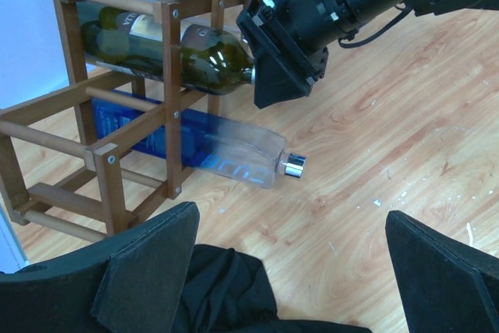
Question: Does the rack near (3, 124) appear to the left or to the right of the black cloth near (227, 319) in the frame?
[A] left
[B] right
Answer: A

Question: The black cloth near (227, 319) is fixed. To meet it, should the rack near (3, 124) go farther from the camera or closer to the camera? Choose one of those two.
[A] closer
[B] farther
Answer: B

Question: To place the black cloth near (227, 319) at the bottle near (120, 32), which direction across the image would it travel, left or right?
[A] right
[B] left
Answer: B

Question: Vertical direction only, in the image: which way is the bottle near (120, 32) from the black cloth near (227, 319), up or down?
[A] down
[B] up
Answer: B

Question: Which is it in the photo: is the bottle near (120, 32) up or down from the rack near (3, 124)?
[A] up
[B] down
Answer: A

